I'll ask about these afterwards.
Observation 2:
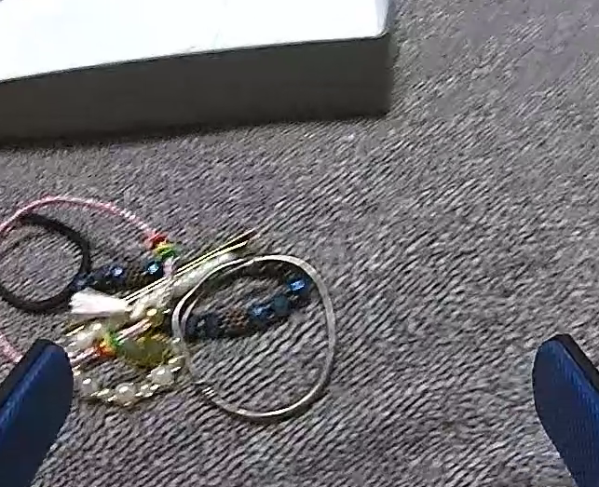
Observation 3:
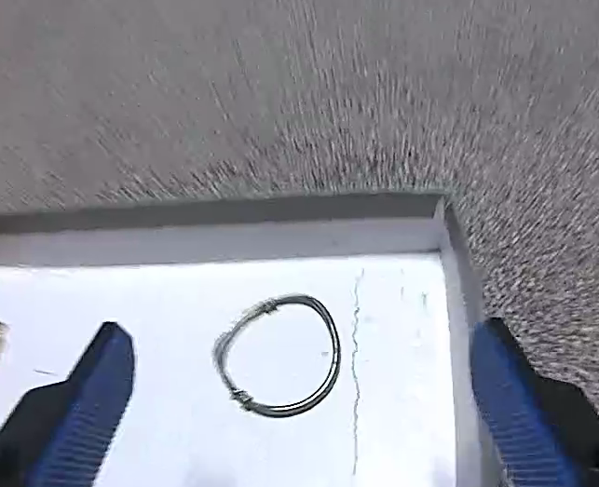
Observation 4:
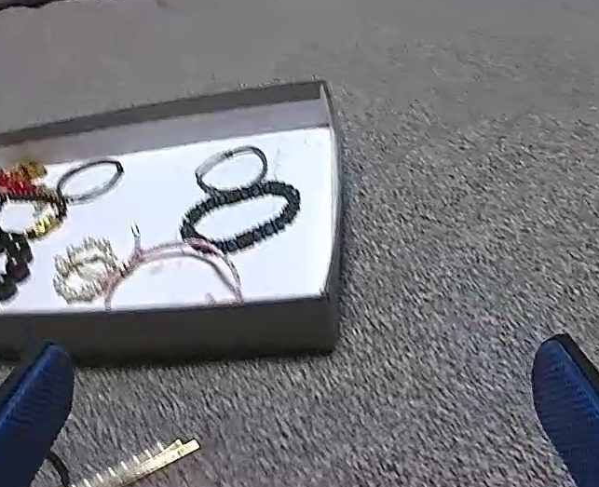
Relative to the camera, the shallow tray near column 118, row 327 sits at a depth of 9.5 inches.
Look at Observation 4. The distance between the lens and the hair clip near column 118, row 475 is 8.2 inches.
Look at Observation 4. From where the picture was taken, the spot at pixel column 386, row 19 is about 20.9 inches away.
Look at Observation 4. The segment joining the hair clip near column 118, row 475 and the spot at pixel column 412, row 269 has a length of 6.5 inches.
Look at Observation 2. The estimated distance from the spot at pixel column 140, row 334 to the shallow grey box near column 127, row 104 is 4.3 inches.
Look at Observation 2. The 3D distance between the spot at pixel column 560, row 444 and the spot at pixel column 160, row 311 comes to 4.4 inches.
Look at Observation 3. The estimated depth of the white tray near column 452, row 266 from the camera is 7.9 inches.
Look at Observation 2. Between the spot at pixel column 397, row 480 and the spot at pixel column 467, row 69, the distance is 6.9 inches.
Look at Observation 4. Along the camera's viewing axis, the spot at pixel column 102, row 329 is 9.6 inches out.
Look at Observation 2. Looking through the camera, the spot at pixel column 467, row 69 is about 9.4 inches away.
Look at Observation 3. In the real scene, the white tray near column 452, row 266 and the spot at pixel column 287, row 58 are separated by 7.3 inches, point to point.
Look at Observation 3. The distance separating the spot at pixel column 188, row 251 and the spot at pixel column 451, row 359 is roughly 4.5 inches.
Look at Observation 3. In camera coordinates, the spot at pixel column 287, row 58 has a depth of 13.0 inches.
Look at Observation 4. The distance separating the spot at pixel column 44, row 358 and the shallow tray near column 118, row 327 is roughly 5.7 inches.
